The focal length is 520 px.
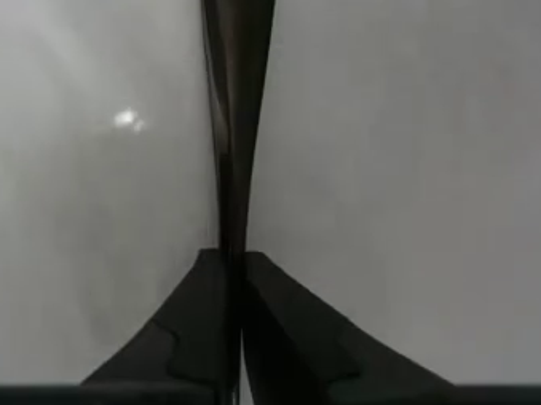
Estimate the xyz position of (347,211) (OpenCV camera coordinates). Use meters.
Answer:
(0.013, 0.001, 0.094)

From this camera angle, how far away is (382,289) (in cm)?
9.7

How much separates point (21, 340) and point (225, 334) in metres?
0.035

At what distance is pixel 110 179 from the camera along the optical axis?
0.081 meters

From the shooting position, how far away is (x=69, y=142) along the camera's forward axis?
78 millimetres

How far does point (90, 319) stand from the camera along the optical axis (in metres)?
0.083

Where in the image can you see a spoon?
(233,85)

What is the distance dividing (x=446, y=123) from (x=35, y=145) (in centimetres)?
7.1

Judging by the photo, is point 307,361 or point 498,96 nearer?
point 307,361

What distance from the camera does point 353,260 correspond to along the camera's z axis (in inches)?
3.75

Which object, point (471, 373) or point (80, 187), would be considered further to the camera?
point (471, 373)

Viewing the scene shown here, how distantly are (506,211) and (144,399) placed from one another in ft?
0.284

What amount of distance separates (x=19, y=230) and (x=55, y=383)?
2.6cm

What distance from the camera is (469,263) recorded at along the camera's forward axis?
10.2 cm

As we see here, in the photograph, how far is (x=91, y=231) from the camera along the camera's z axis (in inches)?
3.19

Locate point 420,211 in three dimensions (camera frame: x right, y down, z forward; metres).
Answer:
(0.026, 0.001, 0.098)

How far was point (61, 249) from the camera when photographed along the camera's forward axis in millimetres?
80
